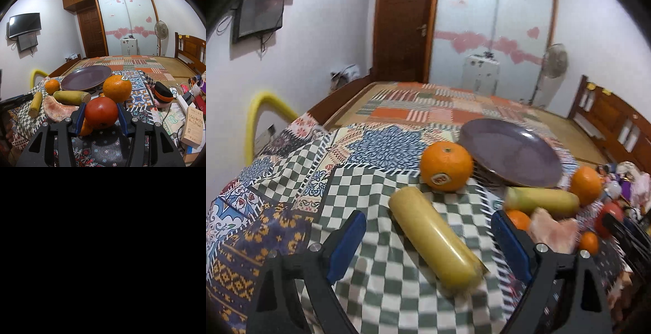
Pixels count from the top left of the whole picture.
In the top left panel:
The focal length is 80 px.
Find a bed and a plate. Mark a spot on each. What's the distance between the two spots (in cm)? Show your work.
Bed: at (141, 64), depth ~ 81.0 cm
Plate: at (86, 77), depth ~ 30.6 cm
Gap across the image ~ 57.0 cm
Depth gap = 81.0 - 30.6 = 50.4 cm
Distance = sqrt(gap across the image**2 + depth gap**2) = sqrt(57.0**2 + 50.4**2) = 76.1 cm
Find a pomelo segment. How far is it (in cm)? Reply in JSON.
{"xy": [58, 109], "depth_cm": 15.0}
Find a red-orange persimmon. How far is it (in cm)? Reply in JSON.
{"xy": [101, 113], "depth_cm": 9.1}
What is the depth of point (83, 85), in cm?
25.8
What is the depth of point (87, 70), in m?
0.349
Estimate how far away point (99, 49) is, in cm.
257.8
